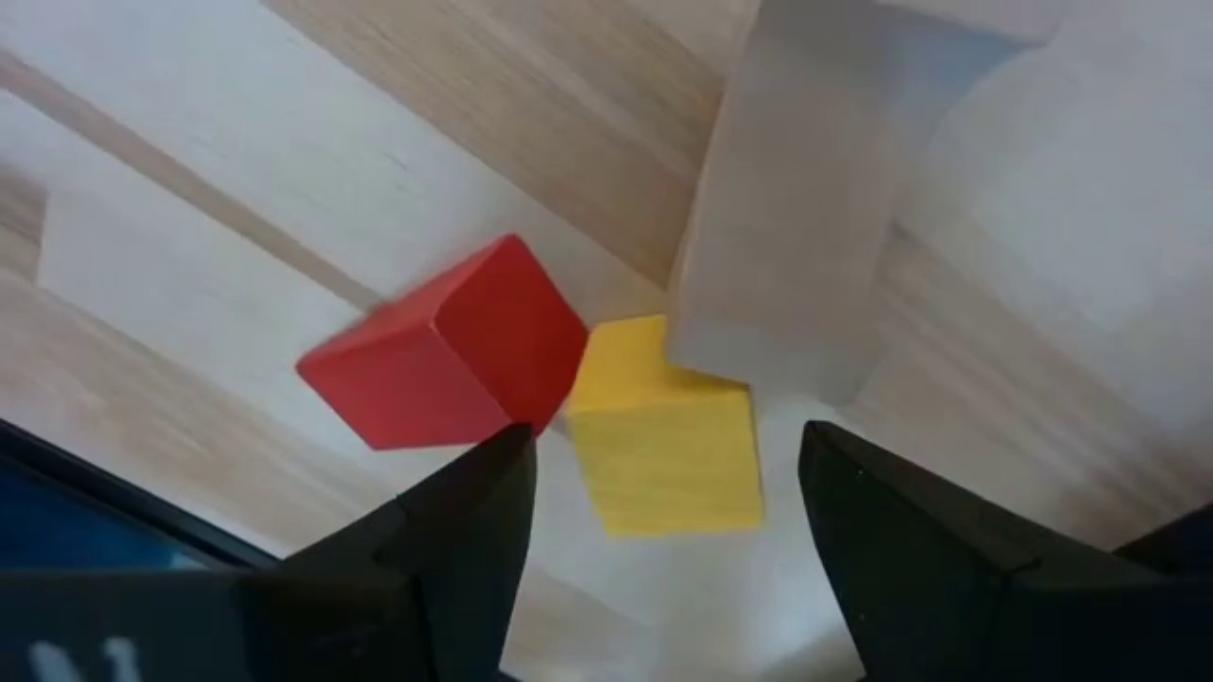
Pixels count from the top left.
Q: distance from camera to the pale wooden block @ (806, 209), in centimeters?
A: 8.9 cm
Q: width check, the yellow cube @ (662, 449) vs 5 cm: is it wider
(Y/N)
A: N
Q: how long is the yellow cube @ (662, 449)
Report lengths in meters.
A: 0.041 m
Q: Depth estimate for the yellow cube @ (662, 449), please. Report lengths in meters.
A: 0.101 m
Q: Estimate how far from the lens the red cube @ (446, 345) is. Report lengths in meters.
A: 0.100 m
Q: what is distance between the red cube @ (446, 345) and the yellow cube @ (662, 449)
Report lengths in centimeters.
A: 3.9 cm
